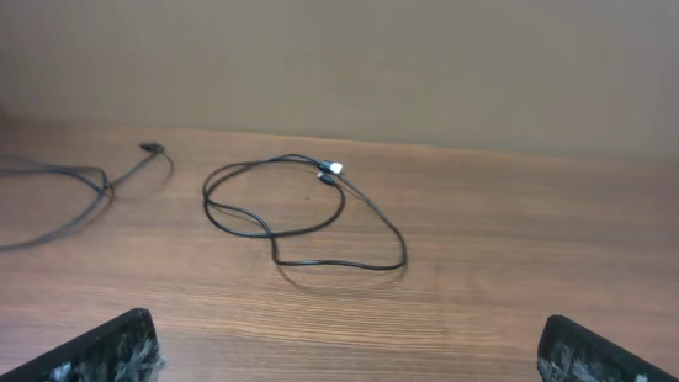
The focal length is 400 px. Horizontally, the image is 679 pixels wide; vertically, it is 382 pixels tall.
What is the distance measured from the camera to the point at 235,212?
44.3cm

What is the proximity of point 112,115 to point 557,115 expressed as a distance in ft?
2.283

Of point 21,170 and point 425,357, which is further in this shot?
point 21,170

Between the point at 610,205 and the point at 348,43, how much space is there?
41.2cm

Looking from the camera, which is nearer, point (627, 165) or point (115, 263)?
point (115, 263)

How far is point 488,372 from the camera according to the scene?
0.929ft

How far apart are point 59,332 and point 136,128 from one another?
39.7 cm

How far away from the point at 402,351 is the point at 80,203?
372 mm

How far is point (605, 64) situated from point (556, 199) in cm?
23.2

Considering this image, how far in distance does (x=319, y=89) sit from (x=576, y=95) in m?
0.389

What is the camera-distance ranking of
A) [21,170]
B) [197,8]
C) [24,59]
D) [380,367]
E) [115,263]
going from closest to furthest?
[380,367] → [115,263] → [21,170] → [197,8] → [24,59]

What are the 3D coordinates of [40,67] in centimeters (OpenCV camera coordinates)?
(-44.4, -18.4, 60.3)

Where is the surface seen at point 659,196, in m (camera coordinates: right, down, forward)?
(0.437, 0.008, 0.525)

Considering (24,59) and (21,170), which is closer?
(21,170)

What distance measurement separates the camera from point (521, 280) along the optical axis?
1.212 feet

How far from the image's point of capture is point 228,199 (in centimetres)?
46.4

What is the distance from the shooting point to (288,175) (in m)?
0.518

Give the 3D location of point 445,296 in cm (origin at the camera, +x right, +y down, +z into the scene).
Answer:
(9.3, 9.2, 34.8)

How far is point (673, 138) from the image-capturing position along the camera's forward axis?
61.5 centimetres

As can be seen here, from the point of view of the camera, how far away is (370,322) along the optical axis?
0.320 metres

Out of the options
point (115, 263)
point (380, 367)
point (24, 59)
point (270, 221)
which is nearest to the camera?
point (380, 367)

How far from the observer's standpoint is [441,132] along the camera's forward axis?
63.0cm

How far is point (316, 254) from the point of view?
0.387 meters
